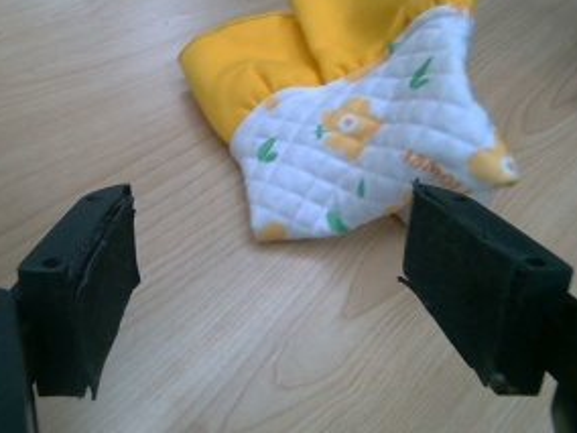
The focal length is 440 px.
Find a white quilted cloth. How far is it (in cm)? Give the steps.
Pixel: (334, 143)
Opposite edges: (240, 165), (471, 96)
Span in pixels = sqrt((471 - 240)^2 + (165 - 96)^2) = 241 px
True span ≈ 10.6 cm
Depth = focal length * true span / span in pixels = 440 * 10.6 / 241 = 19.4 cm
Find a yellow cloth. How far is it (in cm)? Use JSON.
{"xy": [271, 51], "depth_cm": 25.7}
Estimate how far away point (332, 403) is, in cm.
17.2
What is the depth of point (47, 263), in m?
0.071
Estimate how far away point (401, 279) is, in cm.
20.5
